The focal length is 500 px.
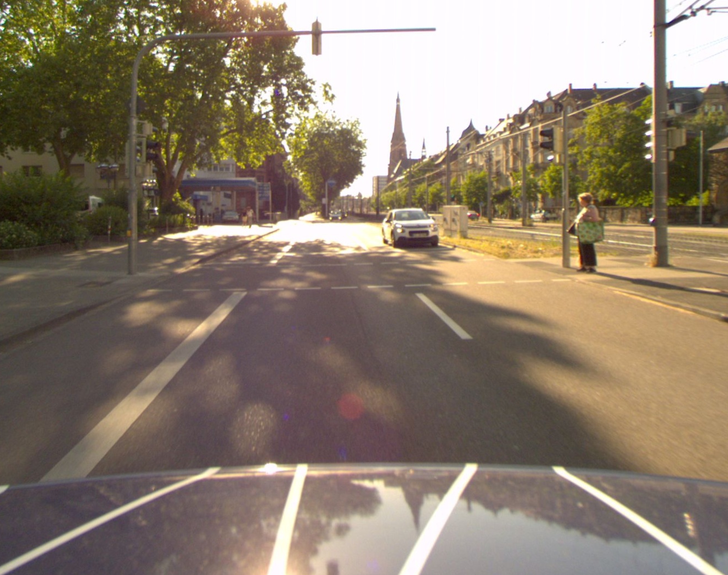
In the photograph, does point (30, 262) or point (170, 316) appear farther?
point (30, 262)

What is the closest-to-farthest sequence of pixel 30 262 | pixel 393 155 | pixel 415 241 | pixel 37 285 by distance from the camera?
pixel 37 285 → pixel 30 262 → pixel 415 241 → pixel 393 155

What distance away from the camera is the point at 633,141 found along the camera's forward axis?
51.7 m

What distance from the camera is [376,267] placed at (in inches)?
536

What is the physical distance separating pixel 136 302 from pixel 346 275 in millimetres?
5028

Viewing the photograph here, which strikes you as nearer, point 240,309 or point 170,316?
point 170,316

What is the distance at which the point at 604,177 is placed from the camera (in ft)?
173

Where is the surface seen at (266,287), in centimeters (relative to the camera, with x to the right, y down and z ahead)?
(-214, -2, 1038)

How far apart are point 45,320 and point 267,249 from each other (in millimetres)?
13992

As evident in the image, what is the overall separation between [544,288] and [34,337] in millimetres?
8461

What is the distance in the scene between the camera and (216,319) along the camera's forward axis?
24.6 ft

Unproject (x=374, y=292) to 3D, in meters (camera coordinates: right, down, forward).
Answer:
(0.10, 0.07, 9.64)

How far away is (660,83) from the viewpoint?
1113cm

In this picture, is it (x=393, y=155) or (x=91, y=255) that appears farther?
(x=393, y=155)

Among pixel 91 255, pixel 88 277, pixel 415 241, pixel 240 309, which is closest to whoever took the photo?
pixel 240 309

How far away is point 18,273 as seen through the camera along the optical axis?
36.7 feet

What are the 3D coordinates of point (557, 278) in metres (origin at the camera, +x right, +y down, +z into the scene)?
(3.92, -0.26, 11.14)

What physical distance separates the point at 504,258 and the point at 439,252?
10.2ft

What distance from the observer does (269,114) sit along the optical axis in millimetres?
36604

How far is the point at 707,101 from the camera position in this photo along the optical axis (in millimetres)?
83083

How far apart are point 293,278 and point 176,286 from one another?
8.96ft

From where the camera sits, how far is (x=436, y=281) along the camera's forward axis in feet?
36.2

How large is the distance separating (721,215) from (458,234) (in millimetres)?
30506
